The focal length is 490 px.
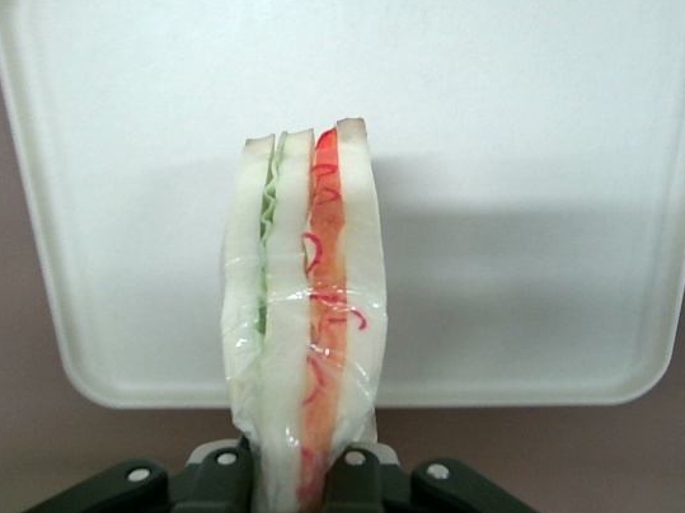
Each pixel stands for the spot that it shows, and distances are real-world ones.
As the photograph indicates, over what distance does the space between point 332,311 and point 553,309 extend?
0.21m

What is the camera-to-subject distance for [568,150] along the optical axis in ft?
0.90

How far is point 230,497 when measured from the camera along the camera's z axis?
0.10 meters

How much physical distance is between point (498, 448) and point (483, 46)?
9.95 inches

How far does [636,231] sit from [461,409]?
0.498 feet

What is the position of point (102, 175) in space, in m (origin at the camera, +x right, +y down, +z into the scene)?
(-0.140, -0.047, 0.287)

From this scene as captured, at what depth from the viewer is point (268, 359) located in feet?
0.42

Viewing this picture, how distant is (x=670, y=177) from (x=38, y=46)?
0.35 meters

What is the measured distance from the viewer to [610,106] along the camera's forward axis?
0.27 metres

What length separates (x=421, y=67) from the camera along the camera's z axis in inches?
10.37

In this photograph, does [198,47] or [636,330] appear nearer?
[198,47]

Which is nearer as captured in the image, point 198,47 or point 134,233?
point 198,47

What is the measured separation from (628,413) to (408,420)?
0.14m

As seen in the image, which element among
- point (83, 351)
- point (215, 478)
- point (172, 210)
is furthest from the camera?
point (83, 351)

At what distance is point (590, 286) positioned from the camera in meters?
0.29

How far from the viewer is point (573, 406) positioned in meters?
0.32

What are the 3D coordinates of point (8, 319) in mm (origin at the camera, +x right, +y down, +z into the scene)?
(-218, 41, 317)

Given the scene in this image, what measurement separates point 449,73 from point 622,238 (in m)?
0.14

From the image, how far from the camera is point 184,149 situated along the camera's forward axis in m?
0.28

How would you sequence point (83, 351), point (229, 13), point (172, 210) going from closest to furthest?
point (229, 13)
point (172, 210)
point (83, 351)

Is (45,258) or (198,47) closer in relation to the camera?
(198,47)

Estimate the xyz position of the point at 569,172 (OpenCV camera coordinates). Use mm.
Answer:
(128, -47, 276)

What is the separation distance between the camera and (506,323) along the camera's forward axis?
11.95 inches
